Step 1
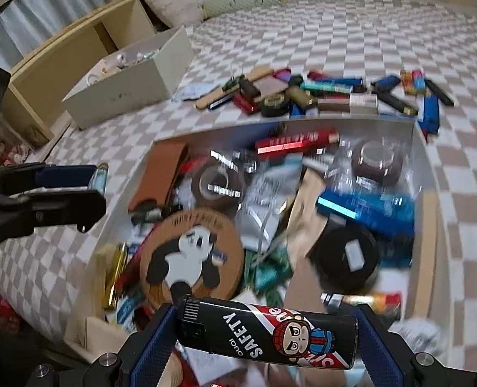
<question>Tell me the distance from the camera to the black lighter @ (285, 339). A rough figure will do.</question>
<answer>Approx. 9 cm</answer>
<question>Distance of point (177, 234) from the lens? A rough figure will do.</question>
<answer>Approx. 22 cm</answer>
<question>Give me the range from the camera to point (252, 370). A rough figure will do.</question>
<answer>Approx. 15 cm</answer>
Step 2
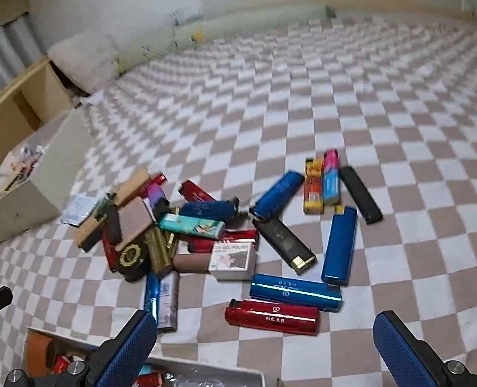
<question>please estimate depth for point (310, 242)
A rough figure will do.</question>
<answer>Approx. 24 cm</answer>
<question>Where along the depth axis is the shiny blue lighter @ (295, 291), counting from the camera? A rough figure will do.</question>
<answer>Approx. 20 cm</answer>
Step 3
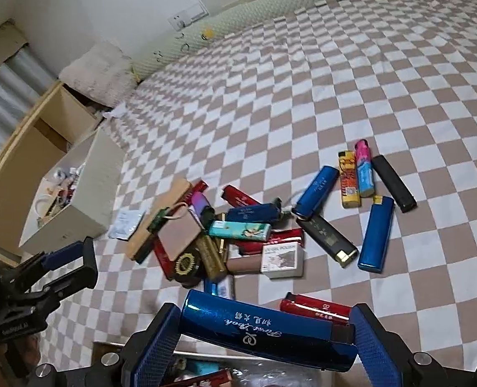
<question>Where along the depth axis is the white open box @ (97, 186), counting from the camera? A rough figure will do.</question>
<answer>Approx. 53 cm</answer>
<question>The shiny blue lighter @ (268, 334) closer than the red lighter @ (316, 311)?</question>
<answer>Yes</answer>
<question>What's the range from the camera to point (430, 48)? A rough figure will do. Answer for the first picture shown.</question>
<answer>Approx. 41 cm</answer>
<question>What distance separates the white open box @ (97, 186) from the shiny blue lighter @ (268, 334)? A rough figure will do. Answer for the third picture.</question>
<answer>Approx. 56 cm</answer>
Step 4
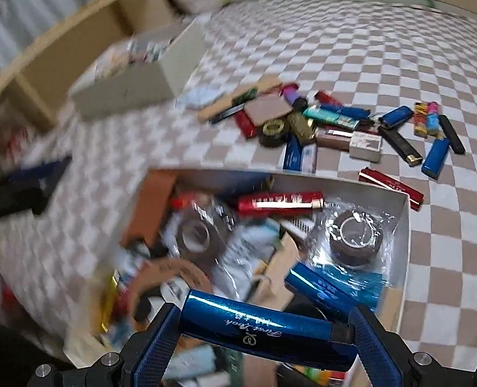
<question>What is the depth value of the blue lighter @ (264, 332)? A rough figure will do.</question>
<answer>Approx. 9 cm</answer>
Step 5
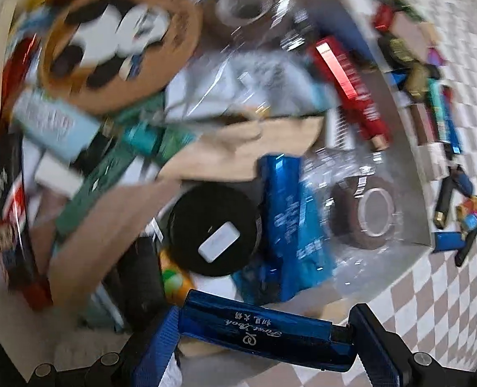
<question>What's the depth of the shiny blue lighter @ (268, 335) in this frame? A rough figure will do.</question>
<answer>Approx. 9 cm</answer>
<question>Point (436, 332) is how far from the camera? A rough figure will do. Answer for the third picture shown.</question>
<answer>Approx. 14 cm</answer>
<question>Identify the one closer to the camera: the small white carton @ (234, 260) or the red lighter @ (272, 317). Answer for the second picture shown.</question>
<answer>The red lighter</answer>
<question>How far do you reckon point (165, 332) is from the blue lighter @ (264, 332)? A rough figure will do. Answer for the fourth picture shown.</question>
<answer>Approx. 4 cm</answer>
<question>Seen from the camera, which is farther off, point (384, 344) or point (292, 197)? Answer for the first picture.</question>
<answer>Point (292, 197)</answer>
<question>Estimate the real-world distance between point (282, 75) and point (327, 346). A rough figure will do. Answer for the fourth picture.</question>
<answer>Approx. 50 cm</answer>
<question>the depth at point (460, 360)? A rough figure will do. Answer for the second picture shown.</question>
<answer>Approx. 11 cm</answer>
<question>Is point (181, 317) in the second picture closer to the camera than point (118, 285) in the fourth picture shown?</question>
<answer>Yes</answer>
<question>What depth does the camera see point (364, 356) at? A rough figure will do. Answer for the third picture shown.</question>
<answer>Approx. 8 cm</answer>
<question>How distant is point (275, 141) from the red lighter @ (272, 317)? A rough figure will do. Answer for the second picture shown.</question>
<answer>Approx. 24 cm</answer>
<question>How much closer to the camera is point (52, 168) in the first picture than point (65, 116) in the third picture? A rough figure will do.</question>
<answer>77 cm</answer>
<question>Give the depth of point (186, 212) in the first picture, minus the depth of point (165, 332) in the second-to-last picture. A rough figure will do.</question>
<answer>14 cm</answer>
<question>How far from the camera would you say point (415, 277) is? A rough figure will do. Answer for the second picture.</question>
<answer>Approx. 18 cm</answer>
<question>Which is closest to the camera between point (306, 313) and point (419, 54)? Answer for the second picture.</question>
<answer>Point (306, 313)</answer>
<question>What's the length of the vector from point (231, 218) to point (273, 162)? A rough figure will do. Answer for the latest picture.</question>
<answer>Approx. 4 cm</answer>
